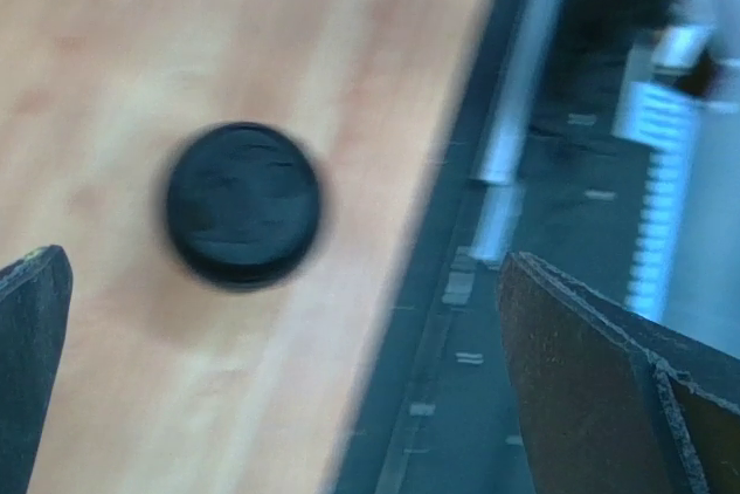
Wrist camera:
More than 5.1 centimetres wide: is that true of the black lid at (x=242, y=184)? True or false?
true
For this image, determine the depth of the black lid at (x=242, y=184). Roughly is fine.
Close to 15 inches.
